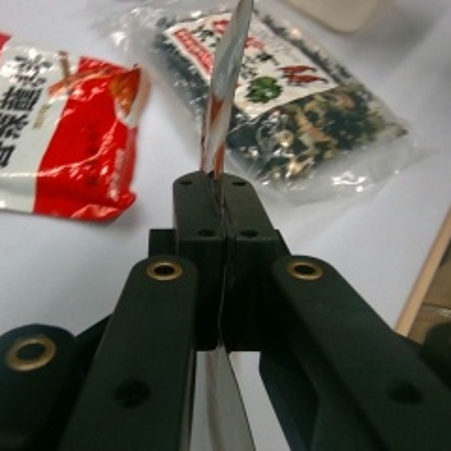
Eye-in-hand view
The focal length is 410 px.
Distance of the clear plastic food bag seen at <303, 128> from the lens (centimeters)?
30.2 cm
